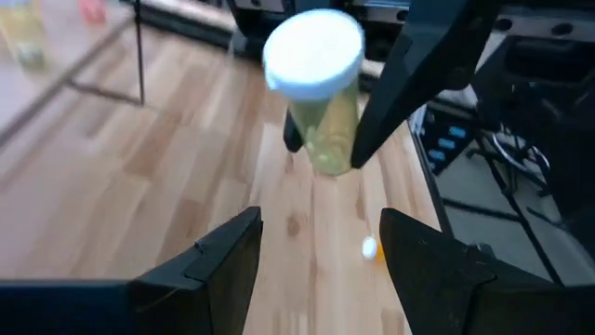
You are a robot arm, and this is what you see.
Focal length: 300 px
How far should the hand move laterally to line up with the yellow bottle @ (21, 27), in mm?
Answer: Left 283 mm.
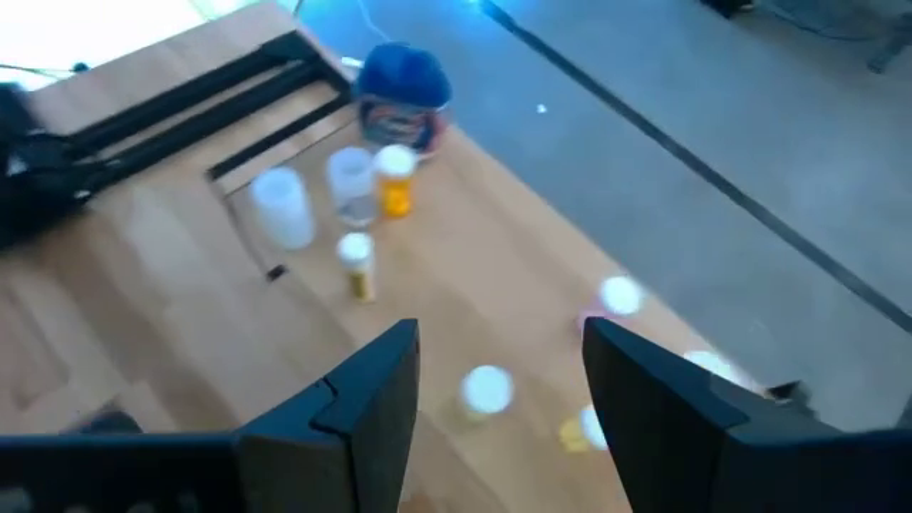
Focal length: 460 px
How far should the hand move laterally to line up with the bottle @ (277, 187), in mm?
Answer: Left 135 mm.
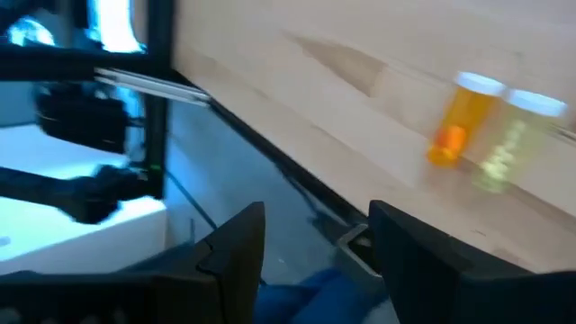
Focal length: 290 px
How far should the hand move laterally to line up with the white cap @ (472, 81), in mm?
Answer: Right 103 mm.
